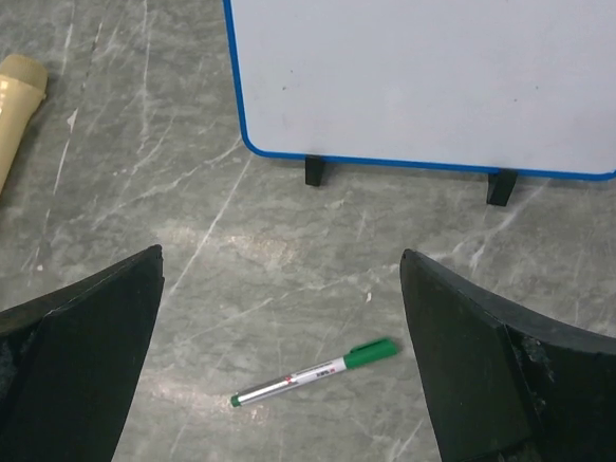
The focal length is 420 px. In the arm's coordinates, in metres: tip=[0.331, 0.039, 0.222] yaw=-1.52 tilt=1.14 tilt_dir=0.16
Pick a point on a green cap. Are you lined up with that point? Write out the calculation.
Green cap: pixel (377, 350)
Going straight down, the gripper lands at: (349, 290)
Error right in the picture ~ 0.021 m
Error up in the picture ~ -0.047 m
Picture right, in the arm's axes = (cos(yaw), sin(yaw)) = (cos(-1.52), sin(-1.52)) = (0.051, -0.999)
Picture up, in the arm's axes = (-sin(yaw), cos(yaw)) = (0.999, 0.051)
Move = error right * picture right + error up * picture up = 0.021 * (0.051, -0.999) + (-0.047) * (0.999, 0.051) = (-0.046, -0.023) m
Goal = tip + move = (0.331, 0.039) + (-0.046, -0.023) = (0.285, 0.016) m
Distance to move = sqrt((-0.046)**2 + (-0.023)**2) = 0.051 m
Lined up (within 0.02 m)? 0.051 >= 0.02, so no
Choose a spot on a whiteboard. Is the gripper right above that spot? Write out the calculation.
Whiteboard: pixel (471, 62)
Going straight down, the gripper lands at: (349, 290)
Error right in the picture ~ 0.098 m
Error up in the picture ~ 0.147 m
Picture right, in the arm's axes = (cos(yaw), sin(yaw)) = (cos(-1.52), sin(-1.52)) = (0.051, -0.999)
Picture up, in the arm's axes = (-sin(yaw), cos(yaw)) = (0.999, 0.051)
Move = error right * picture right + error up * picture up = 0.098 * (0.051, -0.999) + 0.147 * (0.999, 0.051) = (0.152, -0.090) m
Goal = tip + move = (0.331, 0.039) + (0.152, -0.090) = (0.483, -0.051) m
Distance to move = sqrt(0.152**2 + (-0.090)**2) = 0.177 m
Lined up (within 0.02 m)? 0.177 >= 0.02, so no
